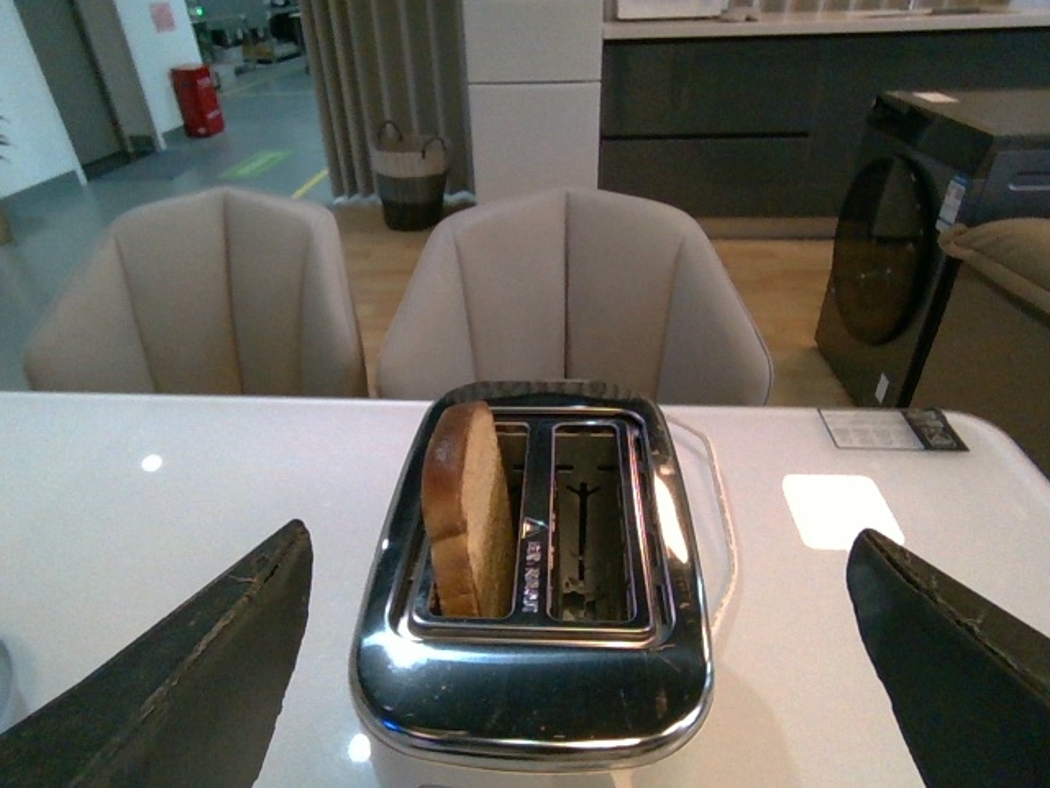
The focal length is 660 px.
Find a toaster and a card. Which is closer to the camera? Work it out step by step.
Toaster: pixel (534, 659), depth ≈ 26.5 cm
Card: pixel (894, 427), depth ≈ 71.3 cm
Depths: 26.5 < 71.3
Answer: toaster
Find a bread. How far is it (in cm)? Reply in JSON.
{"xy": [463, 508], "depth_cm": 29.2}
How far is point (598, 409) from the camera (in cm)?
40.9
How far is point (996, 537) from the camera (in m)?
0.580
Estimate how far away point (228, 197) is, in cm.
95.4
